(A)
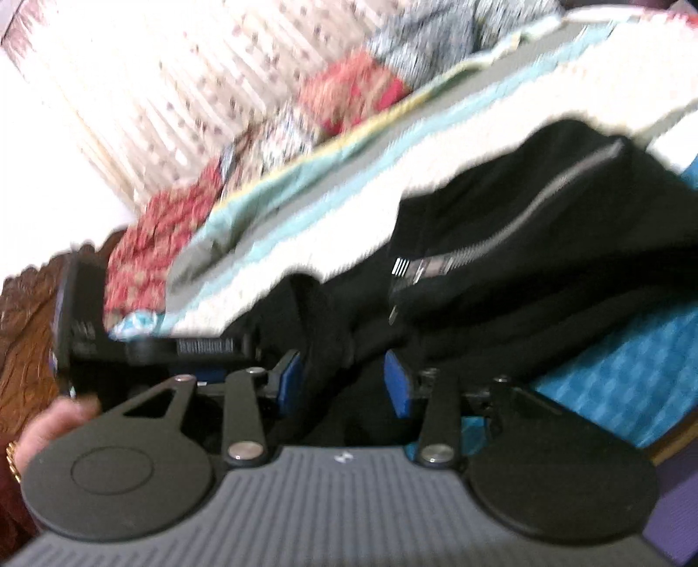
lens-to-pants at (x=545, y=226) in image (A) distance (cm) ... 13.5
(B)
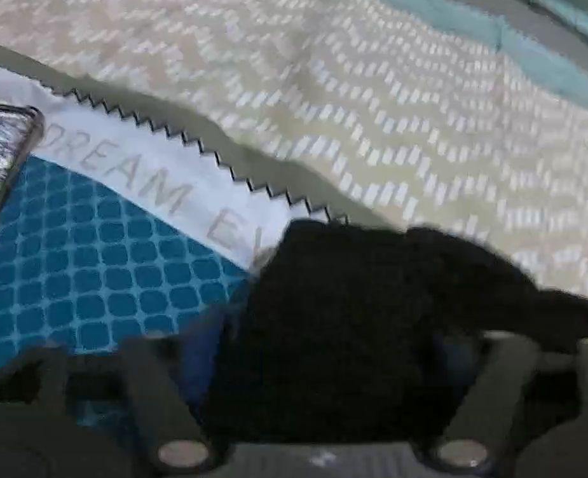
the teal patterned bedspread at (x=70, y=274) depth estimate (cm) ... 16.8
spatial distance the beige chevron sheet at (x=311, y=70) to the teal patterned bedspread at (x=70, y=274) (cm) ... 18.3
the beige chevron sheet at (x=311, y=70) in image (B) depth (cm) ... 27.2
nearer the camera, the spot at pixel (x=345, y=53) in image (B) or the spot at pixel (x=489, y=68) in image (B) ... spot at pixel (x=345, y=53) in image (B)
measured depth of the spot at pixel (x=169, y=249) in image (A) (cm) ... 101.9
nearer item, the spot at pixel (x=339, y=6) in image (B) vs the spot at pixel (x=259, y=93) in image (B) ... spot at pixel (x=259, y=93) in image (B)
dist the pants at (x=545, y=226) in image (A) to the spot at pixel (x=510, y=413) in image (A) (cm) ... 10.9
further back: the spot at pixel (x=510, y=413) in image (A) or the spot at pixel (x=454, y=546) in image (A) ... spot at pixel (x=510, y=413) in image (A)
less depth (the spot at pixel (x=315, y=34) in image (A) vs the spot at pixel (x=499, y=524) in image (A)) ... spot at pixel (x=499, y=524) in image (A)
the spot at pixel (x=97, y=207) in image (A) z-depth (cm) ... 130.4
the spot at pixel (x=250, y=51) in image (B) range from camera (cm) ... 28.2
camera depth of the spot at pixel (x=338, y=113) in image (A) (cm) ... 68.1
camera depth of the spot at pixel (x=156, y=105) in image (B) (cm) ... 22.8
